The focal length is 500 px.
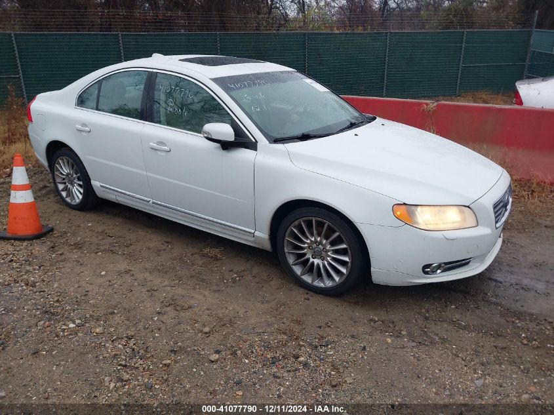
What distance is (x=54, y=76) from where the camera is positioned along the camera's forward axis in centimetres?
1226

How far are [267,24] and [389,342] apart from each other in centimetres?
1332

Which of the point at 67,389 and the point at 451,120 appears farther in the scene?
the point at 451,120

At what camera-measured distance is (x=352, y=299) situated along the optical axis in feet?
12.7

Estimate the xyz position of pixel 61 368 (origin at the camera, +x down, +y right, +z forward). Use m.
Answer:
(0.99, -1.32, 3.08)

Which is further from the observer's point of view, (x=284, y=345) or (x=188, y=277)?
(x=188, y=277)

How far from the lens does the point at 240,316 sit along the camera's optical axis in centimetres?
364

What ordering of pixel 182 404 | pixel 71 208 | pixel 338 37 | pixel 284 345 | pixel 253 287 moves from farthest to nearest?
1. pixel 338 37
2. pixel 71 208
3. pixel 253 287
4. pixel 284 345
5. pixel 182 404

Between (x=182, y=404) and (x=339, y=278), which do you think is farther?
(x=339, y=278)

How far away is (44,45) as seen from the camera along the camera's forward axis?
39.5 feet

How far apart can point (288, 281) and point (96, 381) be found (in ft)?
5.58

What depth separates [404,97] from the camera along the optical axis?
14898mm

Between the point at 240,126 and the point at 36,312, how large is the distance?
2081mm

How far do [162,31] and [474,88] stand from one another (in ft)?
31.2

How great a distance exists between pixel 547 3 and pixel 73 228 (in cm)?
2388

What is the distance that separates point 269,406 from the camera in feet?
9.16

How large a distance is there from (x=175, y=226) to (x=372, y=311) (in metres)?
2.45

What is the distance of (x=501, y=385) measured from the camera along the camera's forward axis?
115 inches

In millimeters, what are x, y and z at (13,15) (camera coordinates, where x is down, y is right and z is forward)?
(-4994, -6852, 13047)

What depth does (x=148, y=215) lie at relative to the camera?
5.62 m

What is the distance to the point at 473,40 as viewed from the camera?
15.0 metres

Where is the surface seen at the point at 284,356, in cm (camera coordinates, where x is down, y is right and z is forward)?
(95, 5, 320)

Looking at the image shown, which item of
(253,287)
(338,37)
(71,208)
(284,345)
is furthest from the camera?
(338,37)
